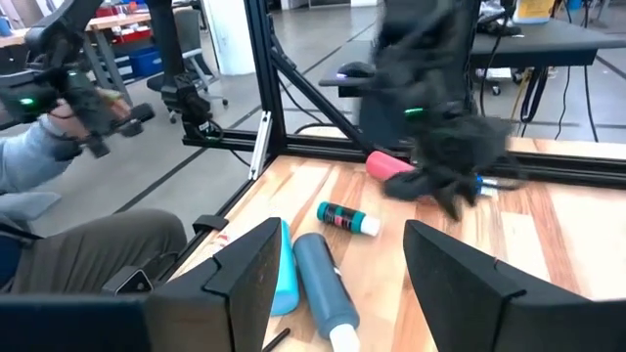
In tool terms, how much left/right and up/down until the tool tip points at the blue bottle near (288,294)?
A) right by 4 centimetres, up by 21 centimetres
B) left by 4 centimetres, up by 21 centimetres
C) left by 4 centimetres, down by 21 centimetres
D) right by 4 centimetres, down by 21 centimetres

C

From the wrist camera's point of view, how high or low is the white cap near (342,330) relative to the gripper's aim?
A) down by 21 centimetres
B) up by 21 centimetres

A

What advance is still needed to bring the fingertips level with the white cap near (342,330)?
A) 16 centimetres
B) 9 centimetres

A

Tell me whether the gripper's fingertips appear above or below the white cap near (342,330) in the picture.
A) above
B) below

A

